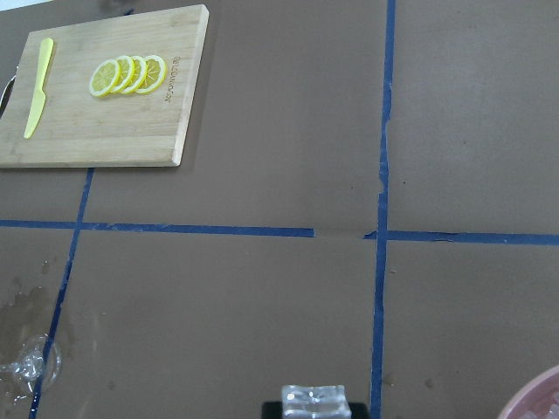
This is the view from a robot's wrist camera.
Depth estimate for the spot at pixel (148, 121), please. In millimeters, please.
537 mm
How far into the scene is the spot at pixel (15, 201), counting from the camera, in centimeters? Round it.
59 cm
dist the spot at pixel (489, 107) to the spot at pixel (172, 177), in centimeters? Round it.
38 cm
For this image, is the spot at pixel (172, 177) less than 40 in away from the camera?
yes
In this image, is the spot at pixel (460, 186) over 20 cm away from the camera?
yes
